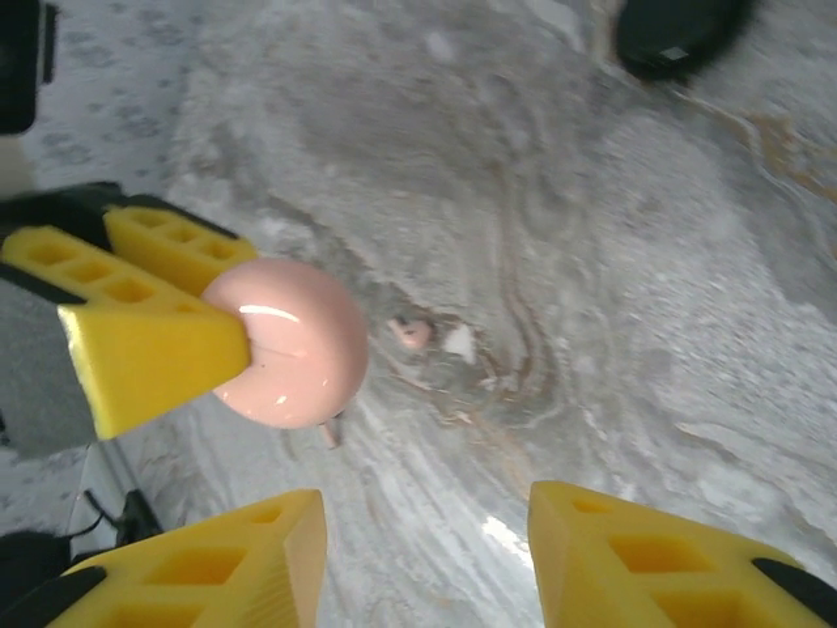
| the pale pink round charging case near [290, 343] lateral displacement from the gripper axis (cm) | left 3 |
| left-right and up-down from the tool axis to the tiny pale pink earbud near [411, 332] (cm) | left 1 / down 6 |
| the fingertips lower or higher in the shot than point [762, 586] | higher |
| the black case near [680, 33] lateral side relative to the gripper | right |
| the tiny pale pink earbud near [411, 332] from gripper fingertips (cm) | 19 |
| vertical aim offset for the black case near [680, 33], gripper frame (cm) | up 9 |
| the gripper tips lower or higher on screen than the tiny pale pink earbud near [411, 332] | lower |
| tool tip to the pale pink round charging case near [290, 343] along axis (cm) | 4 |
